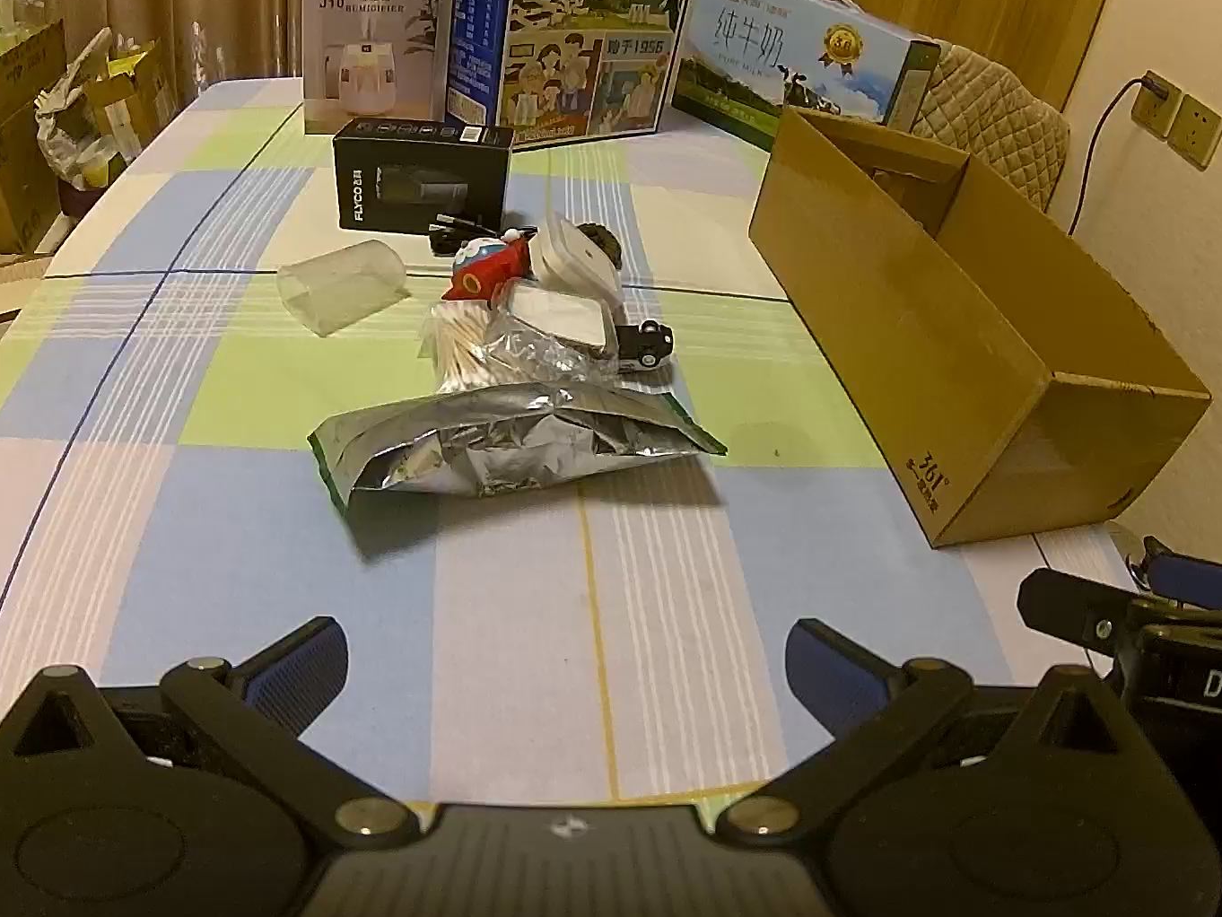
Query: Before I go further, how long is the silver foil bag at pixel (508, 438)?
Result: 17.2 centimeters
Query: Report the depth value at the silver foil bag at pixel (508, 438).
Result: 29.4 centimeters
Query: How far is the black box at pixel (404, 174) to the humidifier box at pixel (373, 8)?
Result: 22.1 centimeters
